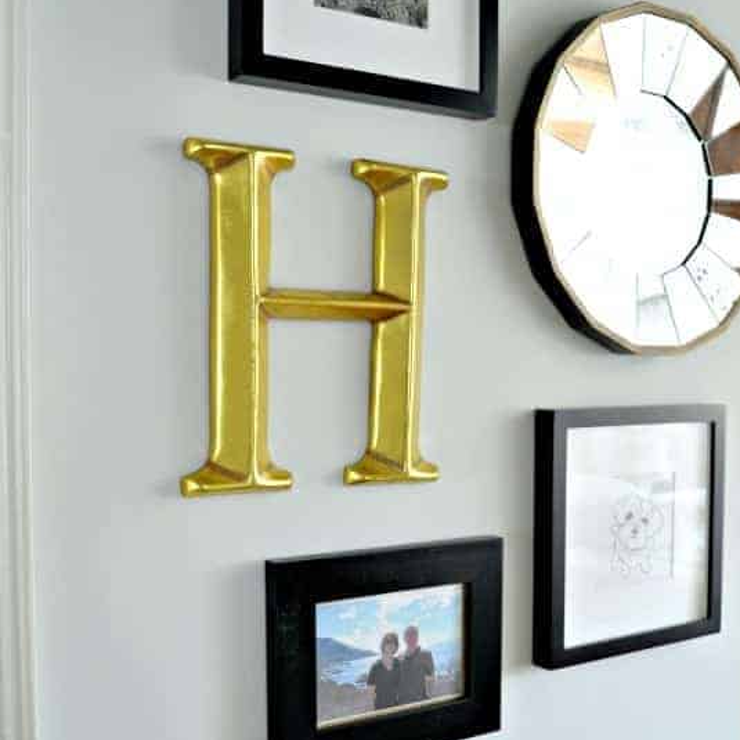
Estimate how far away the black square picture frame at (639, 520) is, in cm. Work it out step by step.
Edges: (627, 406), (627, 654)
Real size ≈ 28.0 cm
Size in the image = 654 − 406 = 248 px
Focal length ≈ 1110 px
Depth = focal length × real size ÷ size in the image = 1110 × 28.0 ÷ 248 = 125.3 cm
